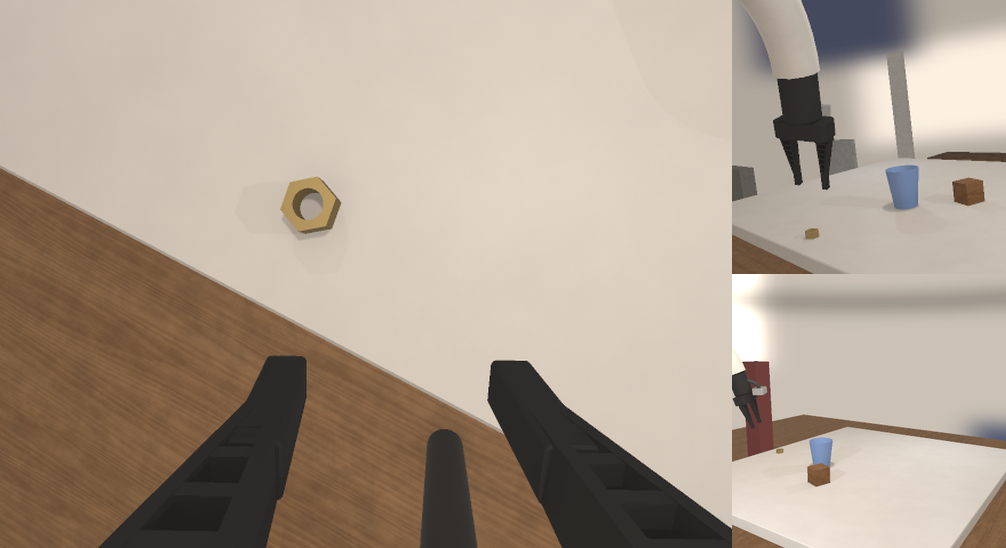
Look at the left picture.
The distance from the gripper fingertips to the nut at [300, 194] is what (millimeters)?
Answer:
146 mm
